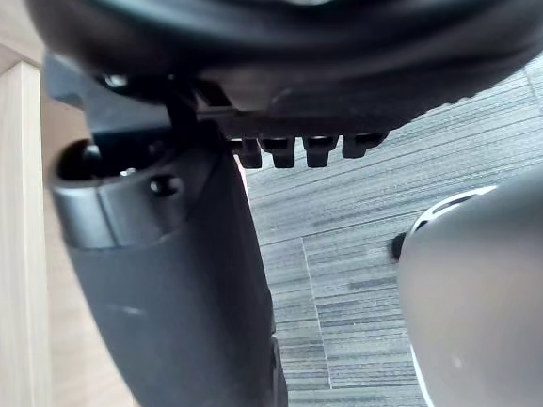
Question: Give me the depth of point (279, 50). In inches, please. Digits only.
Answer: 1.8

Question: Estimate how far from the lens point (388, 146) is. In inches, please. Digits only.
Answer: 23.3

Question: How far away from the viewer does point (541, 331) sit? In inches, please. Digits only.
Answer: 4.1

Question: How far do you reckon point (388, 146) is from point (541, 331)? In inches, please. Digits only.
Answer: 21.1

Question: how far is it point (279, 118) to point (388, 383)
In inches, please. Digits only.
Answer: 25.1

